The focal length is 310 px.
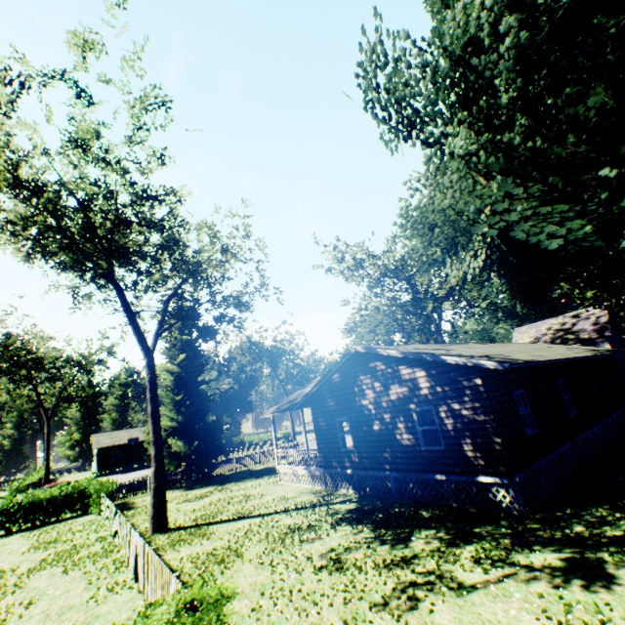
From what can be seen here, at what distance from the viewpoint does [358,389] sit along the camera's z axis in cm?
1540

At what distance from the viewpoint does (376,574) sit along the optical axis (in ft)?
25.5

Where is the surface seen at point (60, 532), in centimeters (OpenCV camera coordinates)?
(-1429, 1246, 1769)

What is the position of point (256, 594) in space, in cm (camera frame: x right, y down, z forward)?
(-141, 706, 783)

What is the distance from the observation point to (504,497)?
1127cm

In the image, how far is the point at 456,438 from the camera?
11.4 meters

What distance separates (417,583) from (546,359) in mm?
8692

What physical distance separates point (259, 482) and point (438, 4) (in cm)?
2517

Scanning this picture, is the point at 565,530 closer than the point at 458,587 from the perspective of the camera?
No

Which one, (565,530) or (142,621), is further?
(565,530)

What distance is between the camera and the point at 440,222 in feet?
48.5

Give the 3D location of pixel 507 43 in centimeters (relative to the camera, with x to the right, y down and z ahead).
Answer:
(476, -657, 763)

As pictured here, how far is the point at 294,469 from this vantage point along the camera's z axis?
64.2 ft

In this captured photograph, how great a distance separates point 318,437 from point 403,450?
5.89 meters

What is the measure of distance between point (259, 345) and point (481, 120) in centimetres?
4696

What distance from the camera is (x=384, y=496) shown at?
13.9 metres

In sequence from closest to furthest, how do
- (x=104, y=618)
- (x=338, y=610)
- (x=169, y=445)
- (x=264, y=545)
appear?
1. (x=338, y=610)
2. (x=104, y=618)
3. (x=264, y=545)
4. (x=169, y=445)

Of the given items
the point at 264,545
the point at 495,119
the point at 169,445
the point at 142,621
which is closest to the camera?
the point at 142,621

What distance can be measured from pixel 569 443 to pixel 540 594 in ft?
31.2

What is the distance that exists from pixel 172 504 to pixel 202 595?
736 inches

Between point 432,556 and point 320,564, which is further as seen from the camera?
point 320,564

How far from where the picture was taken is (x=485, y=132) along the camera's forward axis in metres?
10.9

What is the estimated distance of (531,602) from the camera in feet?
19.4
